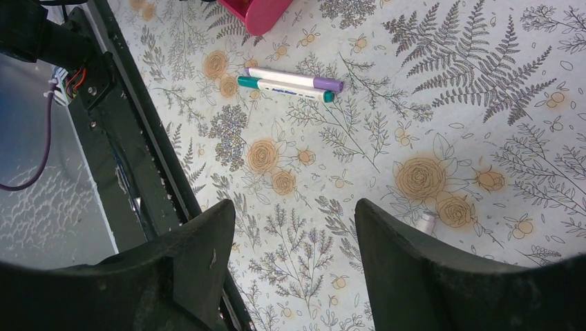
Let me know the depth of the surface at 126,166.
Answer: approx. 44.1 cm
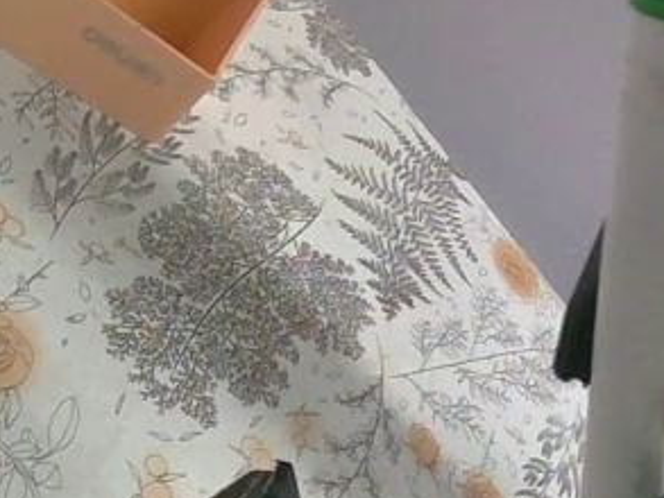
Let me know the depth of the surface at 424,155.
Answer: approx. 56.2 cm
